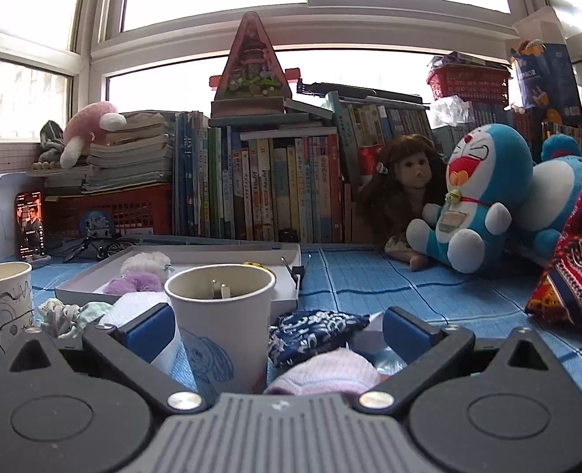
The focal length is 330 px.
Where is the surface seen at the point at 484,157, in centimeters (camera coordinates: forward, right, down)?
(39.7, 27.3, -10.9)

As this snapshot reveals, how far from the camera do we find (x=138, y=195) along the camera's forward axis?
2.107ft

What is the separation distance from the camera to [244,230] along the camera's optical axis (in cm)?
70.9

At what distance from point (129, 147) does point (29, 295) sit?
1.516 ft

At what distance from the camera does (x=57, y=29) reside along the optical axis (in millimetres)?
643

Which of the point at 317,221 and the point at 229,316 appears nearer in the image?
the point at 229,316

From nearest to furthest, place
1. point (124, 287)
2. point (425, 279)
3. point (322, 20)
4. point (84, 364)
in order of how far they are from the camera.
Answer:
point (84, 364), point (124, 287), point (425, 279), point (322, 20)

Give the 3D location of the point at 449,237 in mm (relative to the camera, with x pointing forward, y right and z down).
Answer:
(439, 231, 3)

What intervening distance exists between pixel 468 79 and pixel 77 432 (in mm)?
857

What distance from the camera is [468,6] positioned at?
0.674 m

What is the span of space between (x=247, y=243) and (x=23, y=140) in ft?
2.101

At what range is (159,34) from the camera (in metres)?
0.762

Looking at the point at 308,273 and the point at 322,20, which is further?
the point at 322,20

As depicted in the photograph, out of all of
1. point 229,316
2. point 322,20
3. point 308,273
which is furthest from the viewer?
point 322,20

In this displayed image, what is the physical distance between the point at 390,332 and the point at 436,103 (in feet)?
2.236

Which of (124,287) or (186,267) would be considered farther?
(186,267)

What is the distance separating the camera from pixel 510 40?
667 millimetres

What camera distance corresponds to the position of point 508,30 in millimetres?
666

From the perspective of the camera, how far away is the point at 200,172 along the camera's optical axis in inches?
25.92

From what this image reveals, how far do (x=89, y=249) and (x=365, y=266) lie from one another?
54.8 centimetres

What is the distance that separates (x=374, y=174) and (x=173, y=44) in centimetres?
68.4

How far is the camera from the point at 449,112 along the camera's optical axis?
1.931ft

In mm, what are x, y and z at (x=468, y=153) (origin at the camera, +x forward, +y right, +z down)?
(435, 268, -124)
